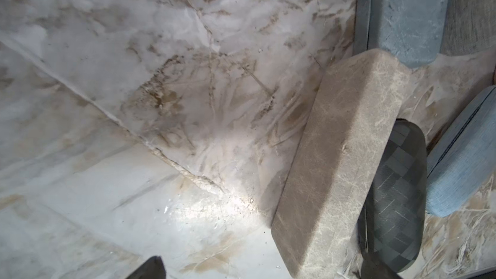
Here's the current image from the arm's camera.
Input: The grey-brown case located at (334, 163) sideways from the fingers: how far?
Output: Right by 5 cm
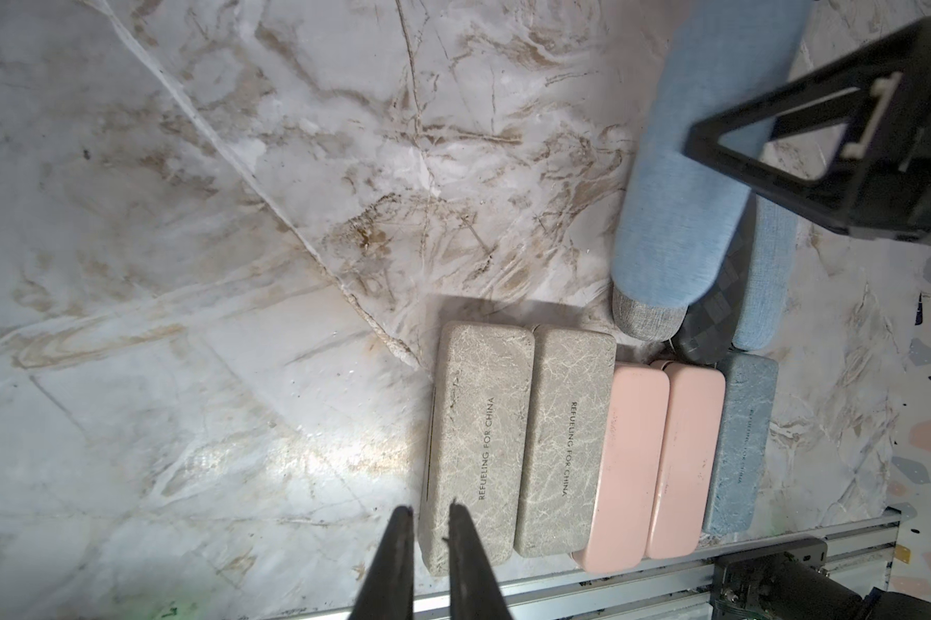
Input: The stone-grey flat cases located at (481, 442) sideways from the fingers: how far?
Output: Right by 3 cm
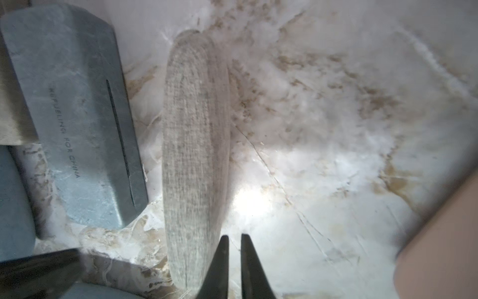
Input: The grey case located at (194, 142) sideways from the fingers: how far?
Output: Left by 2 cm
